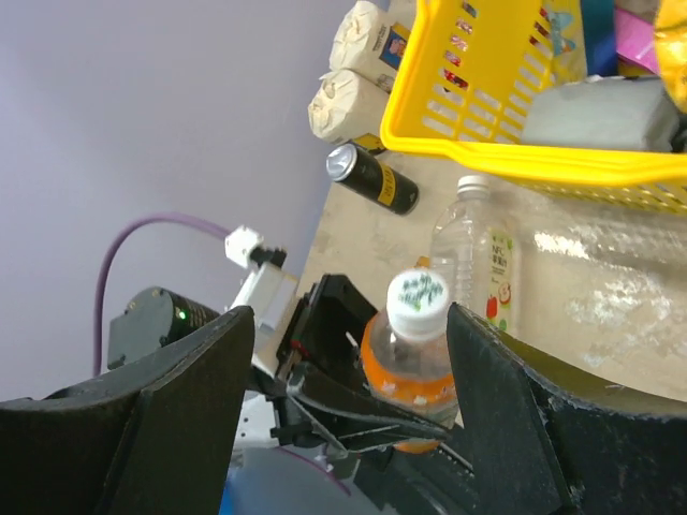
Prompt: Is the point at (x=136, y=403) farther from the camera than the point at (x=371, y=288), or is it the other way around?
Response: point at (x=371, y=288)

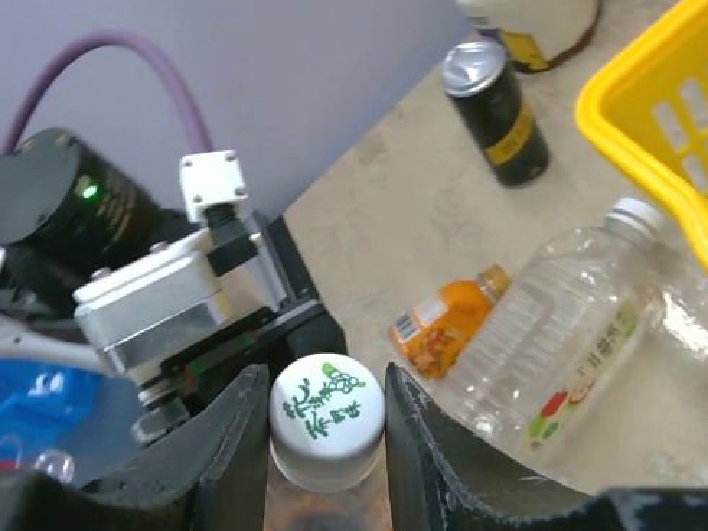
Prompt: Is the point at (x=100, y=107) farther from the camera than the point at (x=439, y=370), or is it the other way around?
Response: point at (x=100, y=107)

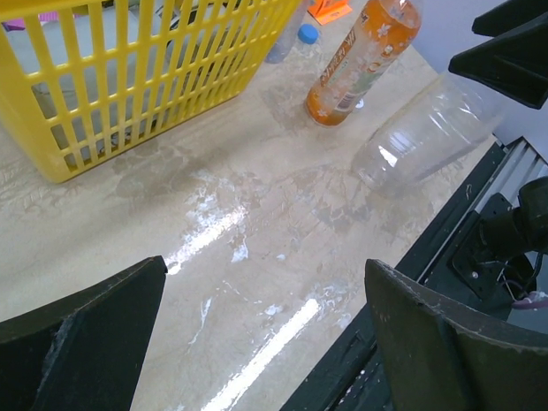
Prompt: Is the point at (x=175, y=202) farther from the camera than the point at (x=454, y=337), or is it the other way around?
Response: point at (x=175, y=202)

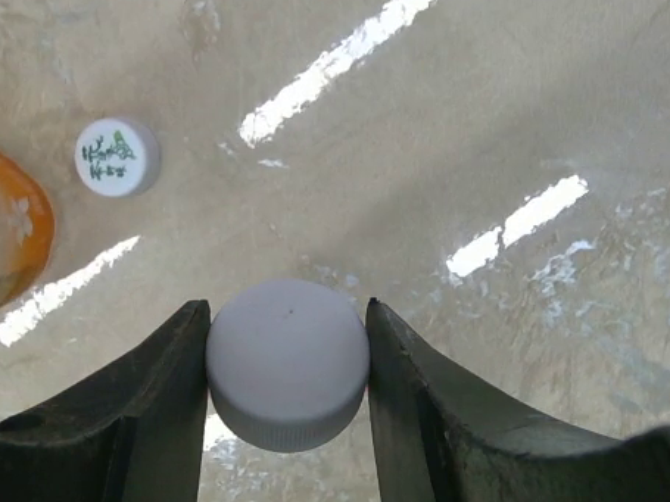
Prompt: Is the point at (x=527, y=443) farther from the camera than the point at (x=323, y=498), or is it the other way around?
Response: point at (x=323, y=498)

